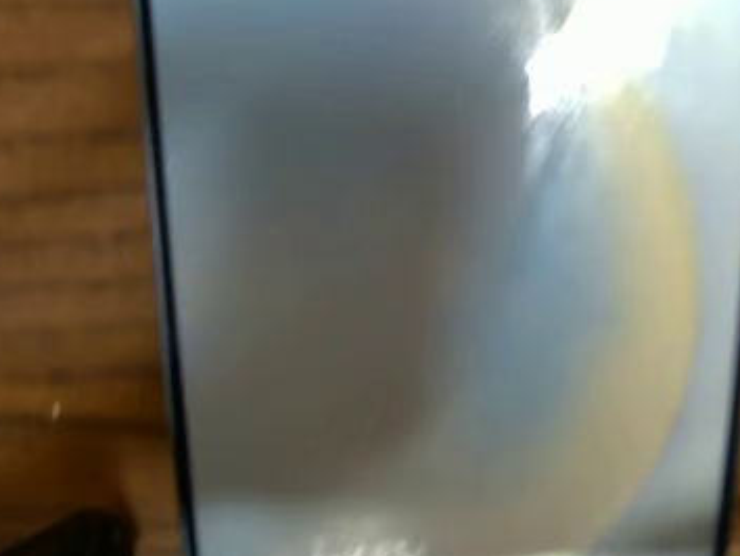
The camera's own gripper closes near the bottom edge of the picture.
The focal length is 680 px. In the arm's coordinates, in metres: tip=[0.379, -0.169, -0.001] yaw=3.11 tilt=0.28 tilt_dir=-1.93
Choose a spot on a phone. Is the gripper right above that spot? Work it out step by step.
Phone: pixel (465, 111)
Where the gripper would land: (445, 530)
Error right in the picture ≈ 0.002 m
Error up in the picture ≈ 0.060 m
Picture right, in the arm's axes = (cos(yaw), sin(yaw)) = (cos(3.11), sin(3.11)) = (-1.000, 0.032)
Picture up, in the arm's axes = (-sin(yaw), cos(yaw)) = (-0.032, -1.000)
Move = error right * picture right + error up * picture up = 0.002 * (-1.000, 0.032) + 0.060 * (-0.032, -1.000) = (-0.004, -0.060) m
Target = tip + move = (0.379, -0.169) + (-0.004, -0.060) = (0.375, -0.229) m
Length of the move = sqrt((-0.004)^2 + (-0.060)^2) = 0.060 m
Lined up (within 0.02 m)? 0.060 >= 0.02, so no
